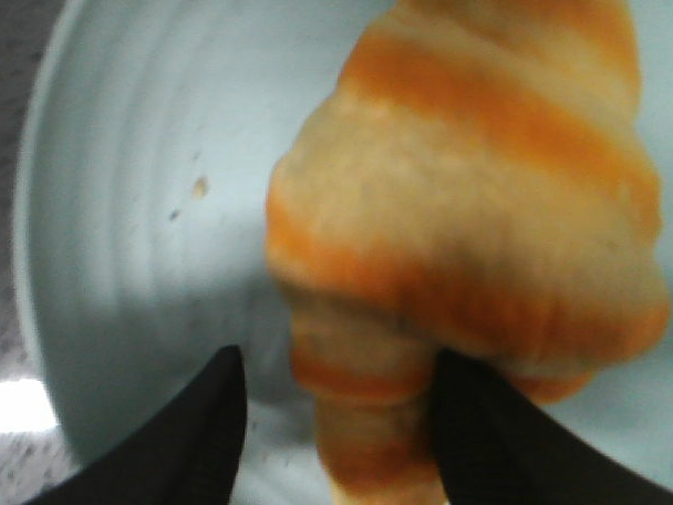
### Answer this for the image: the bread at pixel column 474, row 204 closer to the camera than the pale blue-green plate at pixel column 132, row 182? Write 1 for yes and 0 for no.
1

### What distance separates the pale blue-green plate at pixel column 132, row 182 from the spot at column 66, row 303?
~3.1 centimeters

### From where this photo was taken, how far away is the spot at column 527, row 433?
That's 7.9 centimeters.

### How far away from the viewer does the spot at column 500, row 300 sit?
Roughly 9.8 centimeters.

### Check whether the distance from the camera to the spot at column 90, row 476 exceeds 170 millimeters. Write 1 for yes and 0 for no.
0

